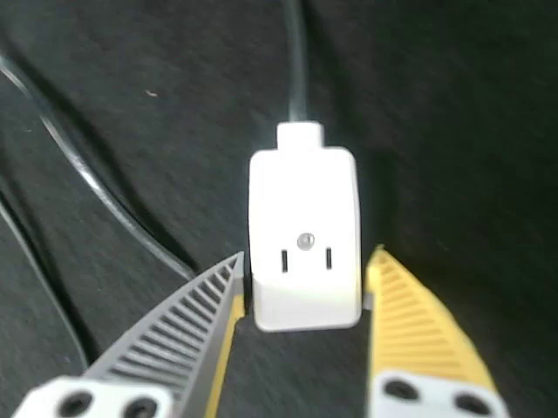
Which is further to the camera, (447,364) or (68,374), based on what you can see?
(68,374)

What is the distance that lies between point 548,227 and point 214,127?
106 millimetres

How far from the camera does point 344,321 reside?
0.362 feet

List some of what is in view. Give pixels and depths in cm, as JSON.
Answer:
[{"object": "white outlet socket", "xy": [302, 218], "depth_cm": 10.7}]

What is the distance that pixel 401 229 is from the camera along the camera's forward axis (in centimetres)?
12.3

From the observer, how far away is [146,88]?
14.5 centimetres

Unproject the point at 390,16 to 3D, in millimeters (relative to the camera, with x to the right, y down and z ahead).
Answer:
(36, -56, 118)

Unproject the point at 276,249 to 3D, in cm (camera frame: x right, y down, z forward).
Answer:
(0.2, 1.3, 10.9)

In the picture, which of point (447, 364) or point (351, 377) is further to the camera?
point (351, 377)

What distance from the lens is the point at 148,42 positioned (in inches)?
5.61

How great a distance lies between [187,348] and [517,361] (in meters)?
0.10

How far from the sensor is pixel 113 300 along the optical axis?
0.16m

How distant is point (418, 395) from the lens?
0.07 metres

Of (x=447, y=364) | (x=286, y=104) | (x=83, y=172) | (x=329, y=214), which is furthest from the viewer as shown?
(x=83, y=172)

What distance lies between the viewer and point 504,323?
0.386 feet

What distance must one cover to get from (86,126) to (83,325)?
0.264ft

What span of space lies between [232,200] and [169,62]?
5.4cm

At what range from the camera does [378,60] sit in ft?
0.40
